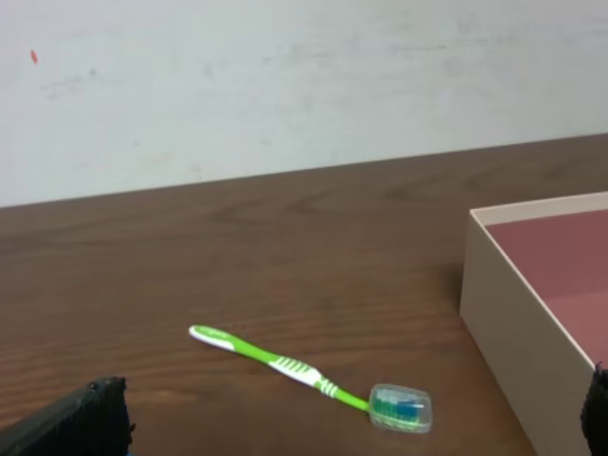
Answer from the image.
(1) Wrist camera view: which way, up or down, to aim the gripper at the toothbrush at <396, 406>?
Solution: down
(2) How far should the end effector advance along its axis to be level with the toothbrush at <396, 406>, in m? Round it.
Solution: approximately 0.13 m
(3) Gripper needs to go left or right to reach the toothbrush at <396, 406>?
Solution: right
